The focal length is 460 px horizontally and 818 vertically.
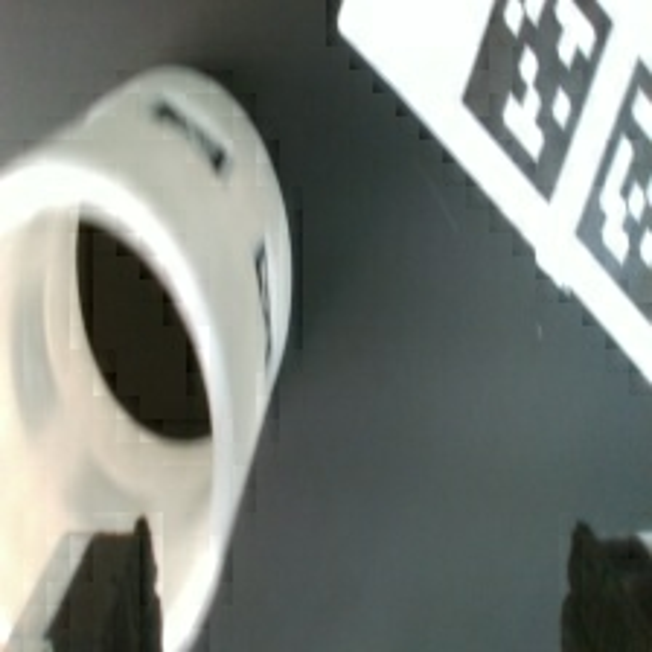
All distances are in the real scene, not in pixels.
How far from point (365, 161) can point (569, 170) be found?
0.295 feet

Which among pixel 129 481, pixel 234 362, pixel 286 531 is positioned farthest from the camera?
pixel 286 531

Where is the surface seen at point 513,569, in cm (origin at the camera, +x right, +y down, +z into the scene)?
(8.8, 6.7, 22.3)

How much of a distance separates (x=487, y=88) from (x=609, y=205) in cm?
6.5

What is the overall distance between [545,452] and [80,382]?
0.657ft

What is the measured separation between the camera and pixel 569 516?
0.22 metres

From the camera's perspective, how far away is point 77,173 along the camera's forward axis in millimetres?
87

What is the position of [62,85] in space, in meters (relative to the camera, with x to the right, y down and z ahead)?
(-0.102, -0.050, 0.176)

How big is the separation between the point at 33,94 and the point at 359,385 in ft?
0.47

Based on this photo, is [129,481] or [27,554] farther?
[129,481]

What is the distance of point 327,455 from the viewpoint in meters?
0.20

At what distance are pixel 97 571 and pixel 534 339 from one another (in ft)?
0.62

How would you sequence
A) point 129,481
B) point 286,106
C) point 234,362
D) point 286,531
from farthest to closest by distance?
point 286,531
point 286,106
point 129,481
point 234,362

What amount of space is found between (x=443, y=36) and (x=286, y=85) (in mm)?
65

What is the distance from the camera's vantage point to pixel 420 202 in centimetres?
19.6

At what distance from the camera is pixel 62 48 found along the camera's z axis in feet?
0.57

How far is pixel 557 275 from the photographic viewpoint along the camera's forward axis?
0.677 ft

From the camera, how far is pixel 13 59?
17.3cm

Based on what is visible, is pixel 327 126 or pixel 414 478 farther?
pixel 414 478

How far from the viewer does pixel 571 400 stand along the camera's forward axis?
8.45 inches

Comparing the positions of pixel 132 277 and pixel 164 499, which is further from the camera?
pixel 132 277

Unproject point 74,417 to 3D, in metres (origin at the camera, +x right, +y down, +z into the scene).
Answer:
(-0.087, 0.019, 0.157)

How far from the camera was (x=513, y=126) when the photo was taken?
7.72 inches
